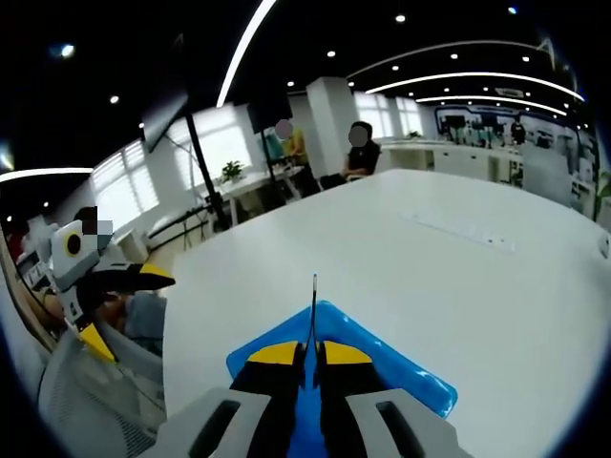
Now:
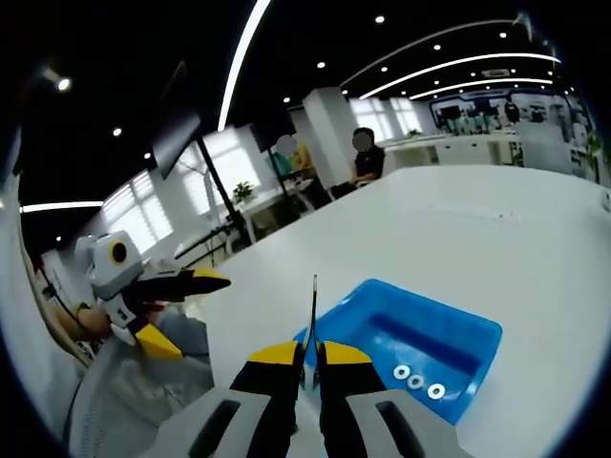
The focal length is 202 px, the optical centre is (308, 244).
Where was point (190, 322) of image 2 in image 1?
[160, 302]
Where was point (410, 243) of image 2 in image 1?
[384, 256]
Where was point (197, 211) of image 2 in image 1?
[184, 185]
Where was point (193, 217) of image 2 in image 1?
[180, 191]
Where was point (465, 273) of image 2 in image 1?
[437, 303]
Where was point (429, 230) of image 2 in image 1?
[408, 244]
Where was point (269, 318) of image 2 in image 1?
[222, 317]
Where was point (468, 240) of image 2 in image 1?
[449, 264]
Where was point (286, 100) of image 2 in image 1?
[290, 84]
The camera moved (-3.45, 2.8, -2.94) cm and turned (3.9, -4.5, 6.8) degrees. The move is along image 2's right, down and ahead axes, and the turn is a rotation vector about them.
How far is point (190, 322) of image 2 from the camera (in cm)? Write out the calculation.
Match in image 1: (160, 302)
Lens distortion: too large to triangulate
Estimated depth ≈ 76.5 cm
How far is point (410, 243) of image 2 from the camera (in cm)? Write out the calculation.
Match in image 1: (384, 256)
Lens distortion: too large to triangulate
Estimated depth ≈ 35.6 cm
